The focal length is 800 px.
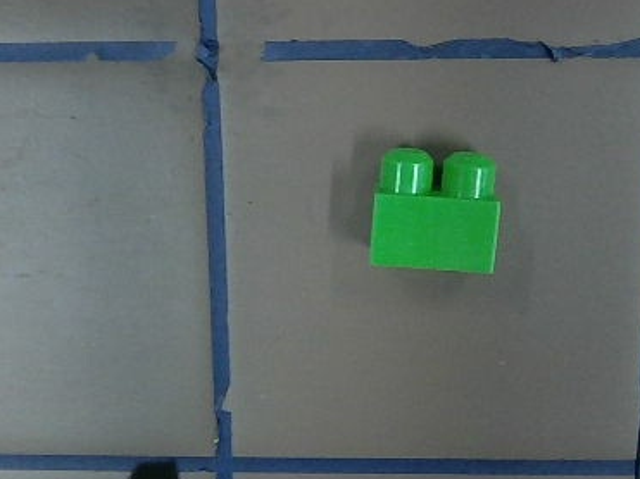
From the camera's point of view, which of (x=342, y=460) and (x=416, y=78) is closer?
(x=416, y=78)

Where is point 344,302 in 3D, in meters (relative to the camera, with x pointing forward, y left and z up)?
(0.447, -0.013, -0.035)

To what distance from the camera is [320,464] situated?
18.84 inches

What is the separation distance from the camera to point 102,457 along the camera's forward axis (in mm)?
489

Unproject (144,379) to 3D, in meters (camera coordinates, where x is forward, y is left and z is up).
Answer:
(0.471, 0.100, -0.080)

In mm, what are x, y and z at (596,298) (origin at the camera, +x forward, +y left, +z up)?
(433, -150, -33)

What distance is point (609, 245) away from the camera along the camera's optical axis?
0.424 metres

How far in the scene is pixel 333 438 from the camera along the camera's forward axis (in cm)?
47.2

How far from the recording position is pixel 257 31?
40.6cm

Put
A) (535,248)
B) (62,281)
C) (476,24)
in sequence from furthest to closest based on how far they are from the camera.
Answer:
(62,281) → (535,248) → (476,24)

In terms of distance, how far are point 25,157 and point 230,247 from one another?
120mm

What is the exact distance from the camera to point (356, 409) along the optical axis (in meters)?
0.465

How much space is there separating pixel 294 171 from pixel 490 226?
0.108 meters

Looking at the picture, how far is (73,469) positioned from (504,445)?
0.254m

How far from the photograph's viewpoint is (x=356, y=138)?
419 millimetres

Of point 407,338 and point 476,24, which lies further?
point 407,338

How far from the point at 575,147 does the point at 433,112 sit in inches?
2.99

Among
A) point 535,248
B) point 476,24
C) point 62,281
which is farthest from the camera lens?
point 62,281

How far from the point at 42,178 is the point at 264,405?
177 millimetres

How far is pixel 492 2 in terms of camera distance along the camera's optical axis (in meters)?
0.392

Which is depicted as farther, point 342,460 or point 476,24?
point 342,460

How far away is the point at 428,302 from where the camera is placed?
442 millimetres

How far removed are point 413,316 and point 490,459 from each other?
0.099 meters
